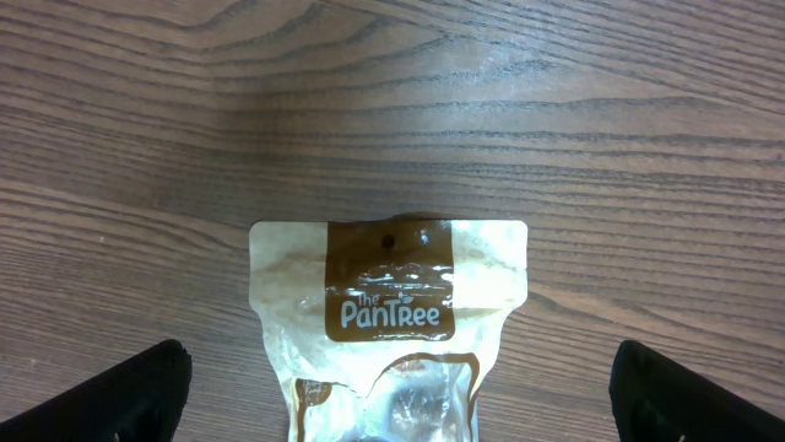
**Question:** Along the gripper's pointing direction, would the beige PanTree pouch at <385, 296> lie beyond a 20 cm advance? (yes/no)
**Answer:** No

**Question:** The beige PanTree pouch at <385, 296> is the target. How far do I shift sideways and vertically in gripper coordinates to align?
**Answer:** 0.4 cm to the left, 5.8 cm down

